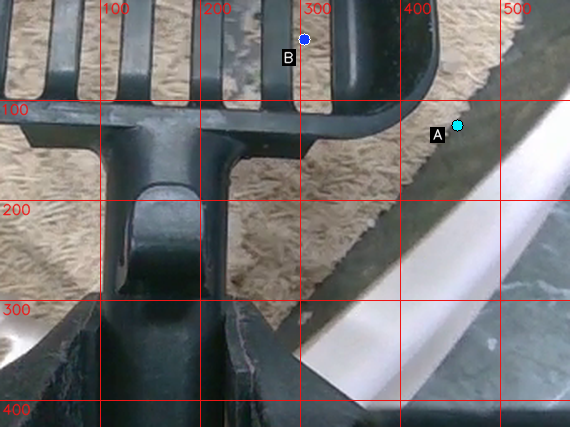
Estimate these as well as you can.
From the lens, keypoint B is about 0.28 meters away.
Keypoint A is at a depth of 0.29 meters.
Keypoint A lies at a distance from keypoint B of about 0.07 meters.
